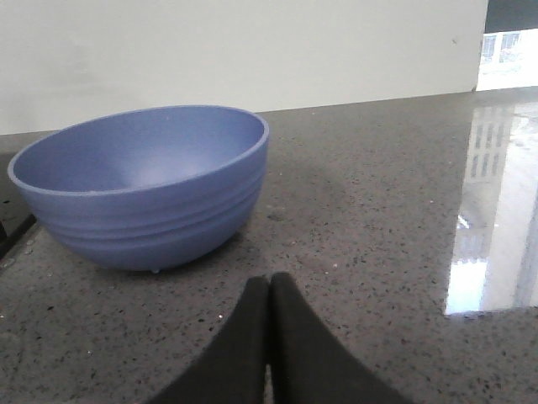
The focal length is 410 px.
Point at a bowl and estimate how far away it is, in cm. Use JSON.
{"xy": [143, 189], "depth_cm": 18.9}
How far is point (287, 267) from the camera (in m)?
0.247
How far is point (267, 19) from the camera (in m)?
0.520
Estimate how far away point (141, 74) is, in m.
0.536
